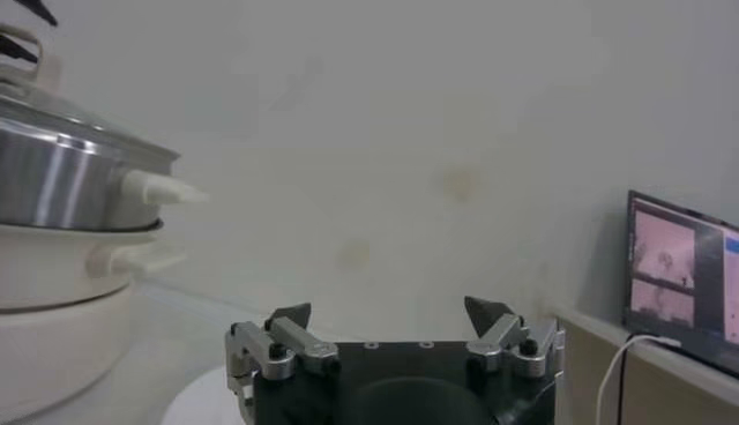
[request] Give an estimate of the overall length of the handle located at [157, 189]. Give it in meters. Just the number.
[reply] 0.070
